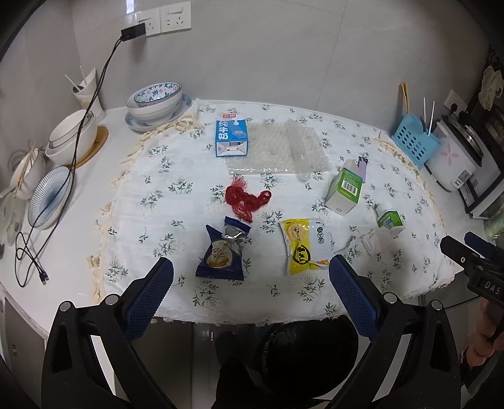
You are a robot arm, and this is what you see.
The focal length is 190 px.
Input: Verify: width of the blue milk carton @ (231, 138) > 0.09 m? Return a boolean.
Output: False
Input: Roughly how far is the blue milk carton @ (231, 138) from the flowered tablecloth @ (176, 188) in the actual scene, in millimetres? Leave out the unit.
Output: 141
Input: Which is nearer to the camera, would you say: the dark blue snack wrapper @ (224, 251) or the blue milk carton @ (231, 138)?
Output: dark blue snack wrapper
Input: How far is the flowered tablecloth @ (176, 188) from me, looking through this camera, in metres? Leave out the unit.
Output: 0.341
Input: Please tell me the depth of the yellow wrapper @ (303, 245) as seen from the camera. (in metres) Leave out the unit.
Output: 0.296
